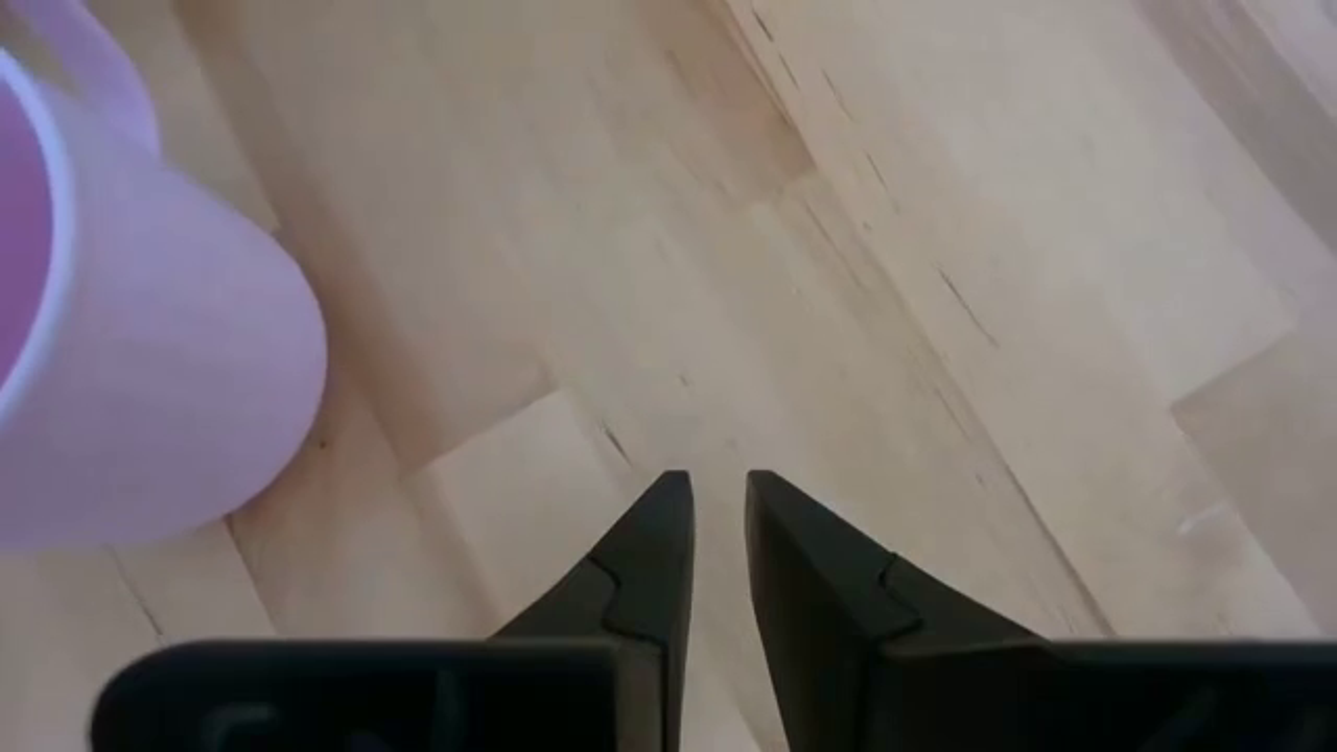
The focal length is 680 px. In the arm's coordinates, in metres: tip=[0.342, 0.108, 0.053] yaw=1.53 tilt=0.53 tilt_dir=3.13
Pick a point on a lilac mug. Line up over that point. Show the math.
Lilac mug: at (126, 358)
Where the gripper would land: (707, 498)
Gap right in the image: about -0.094 m
Gap up in the image: about 0.021 m
Image right, in the arm's axes = (cos(yaw), sin(yaw)) = (cos(1.53), sin(1.53)) = (0.041, 0.999)
Image up, in the arm's axes = (-sin(yaw), cos(yaw)) = (-0.999, 0.041)
Move = gap right * image right + gap up * image up = -0.094 * (0.041, 0.999) + 0.021 * (-0.999, 0.041) = (-0.025, -0.093) m
New position = tip + move = (0.342, 0.108) + (-0.025, -0.093) = (0.317, 0.015) m
Length of the move = sqrt((-0.025)^2 + (-0.093)^2) = 0.096 m
Lined up before the move (within 0.02 m)? 0.096 >= 0.02, so no
